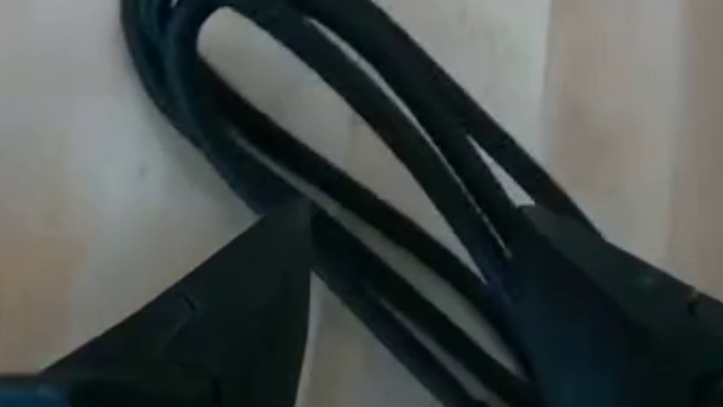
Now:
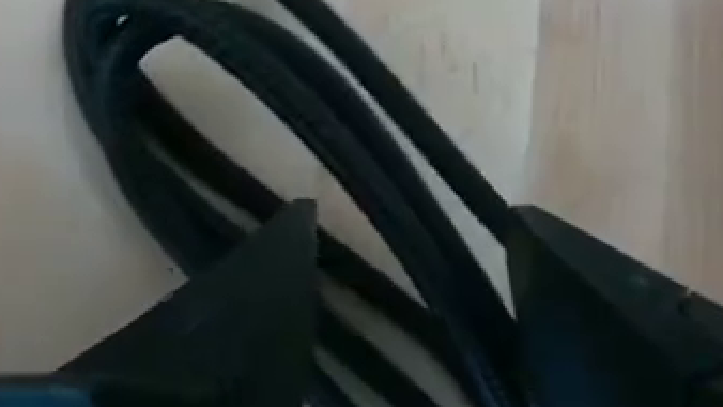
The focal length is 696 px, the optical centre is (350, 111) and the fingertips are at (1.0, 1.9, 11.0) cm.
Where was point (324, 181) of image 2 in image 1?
[354, 130]
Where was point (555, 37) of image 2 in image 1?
[567, 6]
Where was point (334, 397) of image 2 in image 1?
[382, 316]
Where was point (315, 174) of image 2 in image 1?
[347, 125]
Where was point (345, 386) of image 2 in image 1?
[391, 309]
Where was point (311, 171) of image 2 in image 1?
[343, 122]
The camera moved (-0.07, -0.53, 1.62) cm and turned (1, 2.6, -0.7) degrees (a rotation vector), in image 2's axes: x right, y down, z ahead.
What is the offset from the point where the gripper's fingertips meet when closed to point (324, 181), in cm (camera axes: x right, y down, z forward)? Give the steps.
In image 1: (354, 130)
Lens distortion: small
Without the rotation = (354, 130) rotated by (-1, -2.6, 0.7) degrees = (322, 142)
Shift in y = 142 - 181 = -39 px
Pixels from centre = 142 - 111 = 31 px
Depth = (focal length * move down - pixels from centre * move ahead) / shift = (696 * (-0.53) - 31 * 1.62) / (-39) = (-368.88 - 50.22) / (-39) = -419.1 / (-39) = 10.7 cm
Right of the camera = (x - centre x) * depth / focal length = (324 - 350) * 10.7 / 696 = -0.4 cm
Down from the camera = (y - centre y) * depth / focal length = (181 - 111) * 10.7 / 696 = 1.1 cm
From the fingertips = (right, down, depth) - fingertips = (-0.4, 1.1, 10.7) - (1.0, 1.9, 11.0) = (-1.4, -0.8, -0.3) cm
Between the fingers? yes
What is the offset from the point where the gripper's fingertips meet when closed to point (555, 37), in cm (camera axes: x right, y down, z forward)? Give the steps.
In image 1: (567, 6)
Lens distortion: small
Without the rotation = (567, 6) rotated by (-1, -2.6, 0.7) degrees = (533, 22)
Shift in x = 533 - 555 = -22 px
Pixels from centre = 533 - 350 = 183 px
Depth = (focal length * move right - pixels from centre * move ahead) / shift = (696 * (-0.07) - 183 * 1.62) / (-22) = (-48.72 - 296.46) / (-22) = -345.18 / (-22) = 15.7 cm
Right of the camera = (x - centre x) * depth / focal length = (555 - 350) * 15.7 / 696 = 4.6 cm
Down from the camera = (y - centre y) * depth / focal length = (37 - 111) * 15.7 / 696 = -1.7 cm
From the fingertips = (right, down, depth) - fingertips = (4.6, -1.7, 15.7) - (1.0, 1.9, 11.0) = (3.6, -3.6, 4.7) cm
Between the fingers? no
